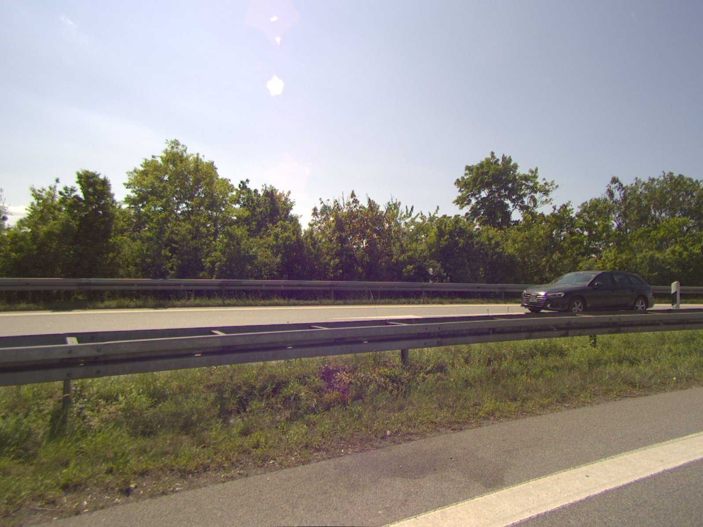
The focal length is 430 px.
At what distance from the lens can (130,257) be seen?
49.9 ft

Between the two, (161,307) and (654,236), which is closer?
(161,307)

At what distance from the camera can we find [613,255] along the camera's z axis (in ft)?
79.5

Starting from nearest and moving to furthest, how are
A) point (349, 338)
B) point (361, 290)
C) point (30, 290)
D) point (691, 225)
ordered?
point (349, 338), point (30, 290), point (361, 290), point (691, 225)

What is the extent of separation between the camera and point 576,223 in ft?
94.5

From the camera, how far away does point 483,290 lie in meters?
20.2

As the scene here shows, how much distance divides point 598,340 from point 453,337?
3.75m

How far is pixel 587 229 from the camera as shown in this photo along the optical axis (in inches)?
1114

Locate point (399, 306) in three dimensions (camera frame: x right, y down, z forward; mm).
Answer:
(1582, 1376, 14572)

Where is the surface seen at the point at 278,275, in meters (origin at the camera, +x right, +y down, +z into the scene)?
(-2.90, 0.46, 16.97)

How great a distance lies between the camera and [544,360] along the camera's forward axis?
656cm

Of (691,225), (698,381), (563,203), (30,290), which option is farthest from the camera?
(691,225)

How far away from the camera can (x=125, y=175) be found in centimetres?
1900

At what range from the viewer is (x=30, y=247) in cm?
1240

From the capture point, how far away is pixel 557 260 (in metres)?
22.3

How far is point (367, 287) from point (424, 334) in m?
13.8

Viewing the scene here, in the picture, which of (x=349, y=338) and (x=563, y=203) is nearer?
(x=349, y=338)

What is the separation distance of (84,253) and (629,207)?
39079mm

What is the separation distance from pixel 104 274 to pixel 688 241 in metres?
32.4

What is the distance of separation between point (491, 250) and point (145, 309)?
16.1 metres

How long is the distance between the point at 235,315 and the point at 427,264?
37.3 ft

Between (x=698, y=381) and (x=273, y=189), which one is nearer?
(x=698, y=381)

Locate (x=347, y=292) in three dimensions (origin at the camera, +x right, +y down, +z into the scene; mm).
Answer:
(-172, 1190, 18457)
